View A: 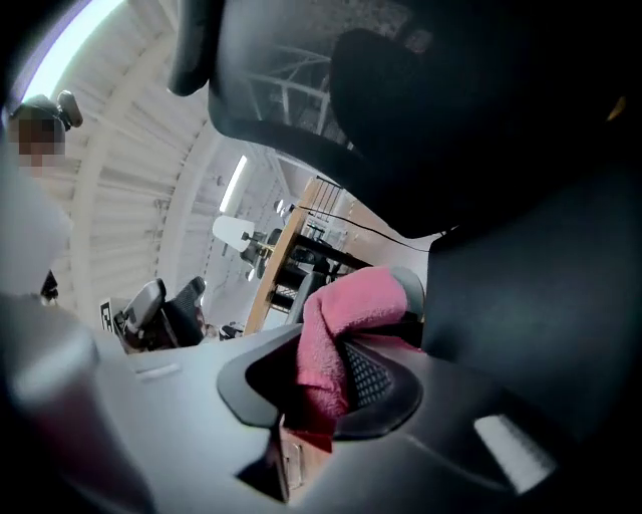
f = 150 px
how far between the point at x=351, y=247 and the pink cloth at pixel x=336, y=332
1994 mm.
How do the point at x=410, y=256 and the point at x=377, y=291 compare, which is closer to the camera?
The point at x=377, y=291.
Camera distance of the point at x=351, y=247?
2038 mm.
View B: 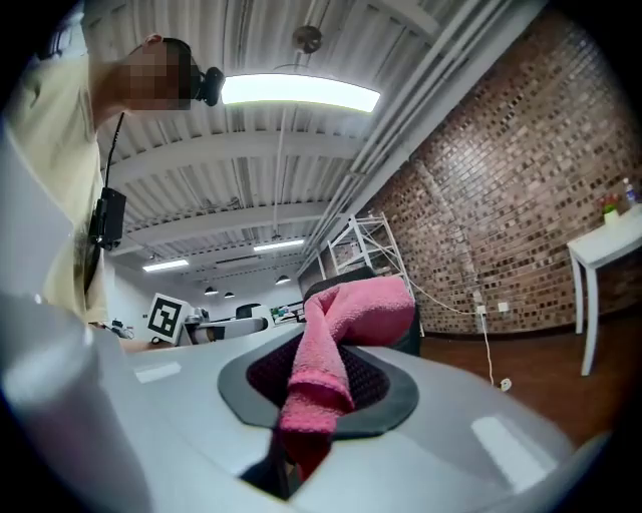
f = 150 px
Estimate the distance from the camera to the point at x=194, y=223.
2294 mm.
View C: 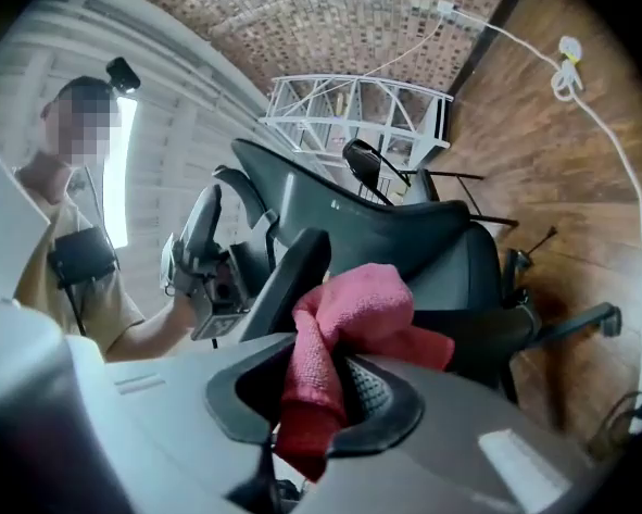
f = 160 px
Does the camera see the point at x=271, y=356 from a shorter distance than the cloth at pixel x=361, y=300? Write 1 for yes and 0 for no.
1
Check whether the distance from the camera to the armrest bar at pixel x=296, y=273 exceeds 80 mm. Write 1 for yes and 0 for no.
1
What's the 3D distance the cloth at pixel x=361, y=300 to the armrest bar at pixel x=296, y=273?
51 mm.
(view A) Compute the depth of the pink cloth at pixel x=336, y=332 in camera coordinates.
88 mm.
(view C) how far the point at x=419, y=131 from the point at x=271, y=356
2516 mm.
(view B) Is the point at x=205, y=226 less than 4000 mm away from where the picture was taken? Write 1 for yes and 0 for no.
1
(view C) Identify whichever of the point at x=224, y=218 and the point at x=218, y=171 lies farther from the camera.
The point at x=224, y=218.
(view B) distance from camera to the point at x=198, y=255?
3780 mm.
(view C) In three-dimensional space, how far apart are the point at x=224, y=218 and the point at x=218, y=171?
2681 mm.
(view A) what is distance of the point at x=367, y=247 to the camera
1575 mm.
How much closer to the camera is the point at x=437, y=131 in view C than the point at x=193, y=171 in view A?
663 mm.
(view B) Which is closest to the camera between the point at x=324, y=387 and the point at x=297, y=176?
The point at x=324, y=387.
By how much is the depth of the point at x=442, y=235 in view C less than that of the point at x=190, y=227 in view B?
1977 mm.
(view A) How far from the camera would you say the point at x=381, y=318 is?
94 mm.
